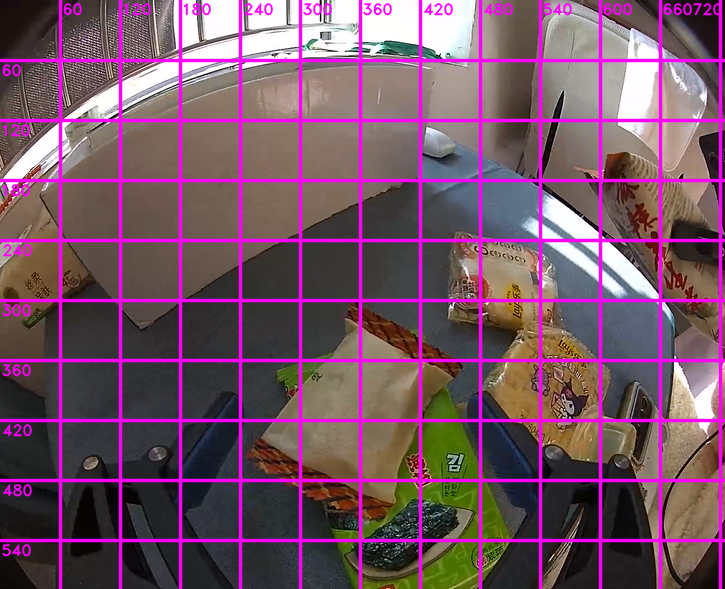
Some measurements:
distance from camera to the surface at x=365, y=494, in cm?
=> 9.0 cm.
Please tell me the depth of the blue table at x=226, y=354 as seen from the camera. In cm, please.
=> 14.5 cm.
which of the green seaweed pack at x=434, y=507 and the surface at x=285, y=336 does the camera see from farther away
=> The surface at x=285, y=336.
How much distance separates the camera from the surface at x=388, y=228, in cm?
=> 20.8 cm.
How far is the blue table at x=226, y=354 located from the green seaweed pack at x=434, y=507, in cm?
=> 13.2 cm.
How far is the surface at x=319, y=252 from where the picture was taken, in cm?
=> 19.0 cm.
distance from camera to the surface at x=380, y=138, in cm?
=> 18.6 cm.
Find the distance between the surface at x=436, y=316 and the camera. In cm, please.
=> 16.3 cm.
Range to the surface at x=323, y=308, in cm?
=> 16.4 cm.
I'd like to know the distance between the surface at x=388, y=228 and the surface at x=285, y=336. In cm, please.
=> 11.6 cm.
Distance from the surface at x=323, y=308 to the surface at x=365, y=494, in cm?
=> 10.6 cm.
